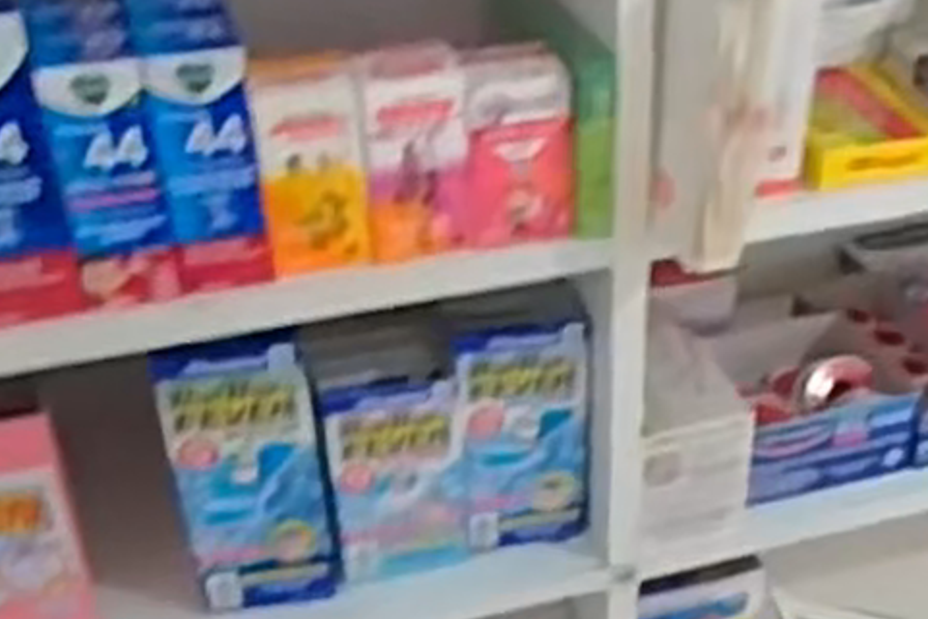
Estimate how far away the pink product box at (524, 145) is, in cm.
70.2
